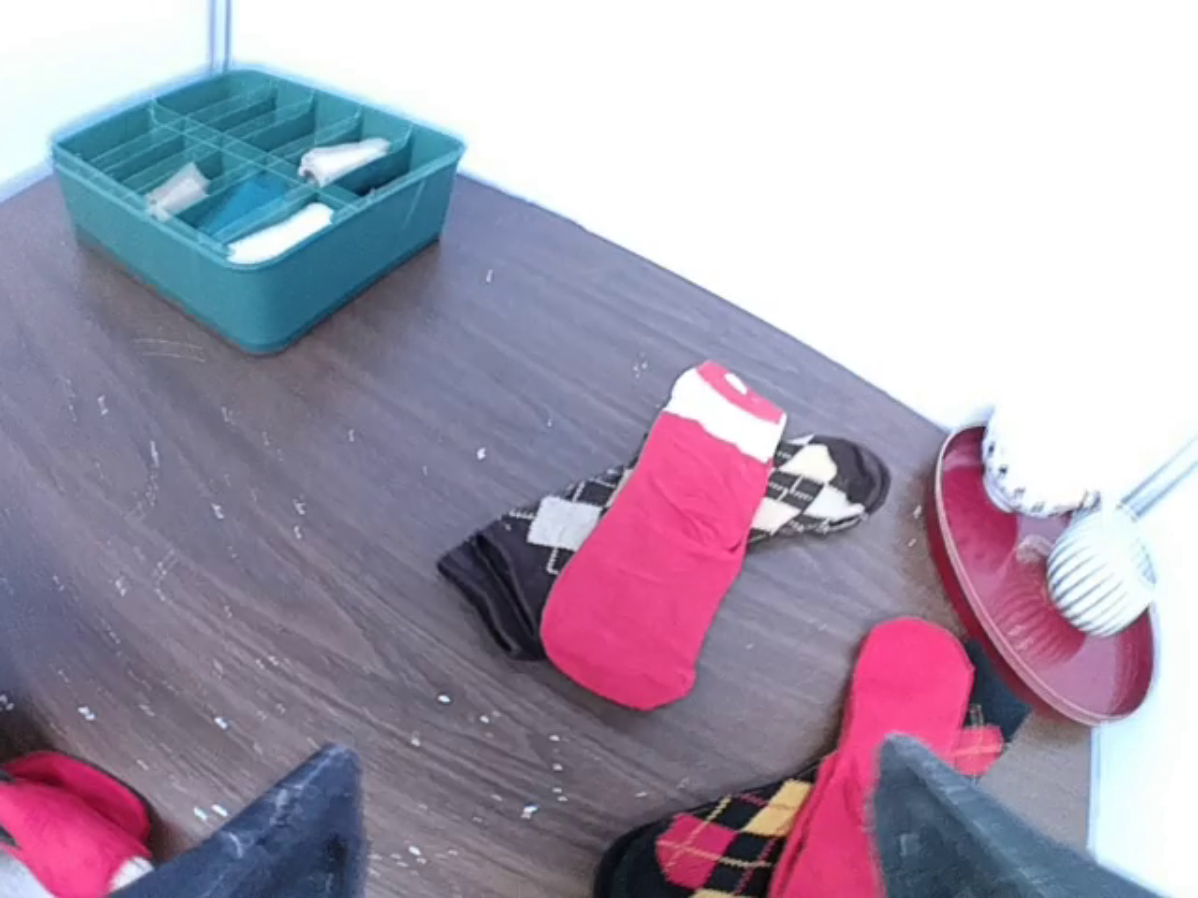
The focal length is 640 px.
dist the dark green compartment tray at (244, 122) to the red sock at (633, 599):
21.1 in
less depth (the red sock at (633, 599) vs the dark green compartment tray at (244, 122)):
the red sock
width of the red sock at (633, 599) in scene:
3.2 in
